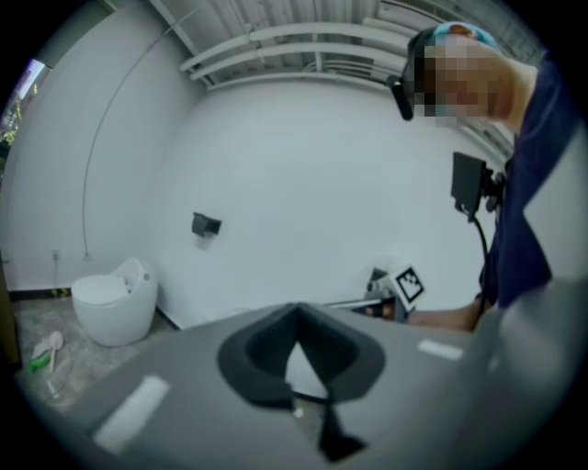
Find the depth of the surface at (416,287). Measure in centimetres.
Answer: About 18.4 cm.
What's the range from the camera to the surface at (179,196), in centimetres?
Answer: Depth: 94.8 cm.
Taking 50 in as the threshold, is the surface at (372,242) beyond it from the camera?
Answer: no
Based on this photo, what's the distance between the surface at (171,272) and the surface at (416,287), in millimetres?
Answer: I'd say 1462 mm.
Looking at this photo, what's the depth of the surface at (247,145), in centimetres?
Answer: Somewhere near 86.9 cm.
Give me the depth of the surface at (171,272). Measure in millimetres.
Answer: Roughly 909 mm from the viewpoint.
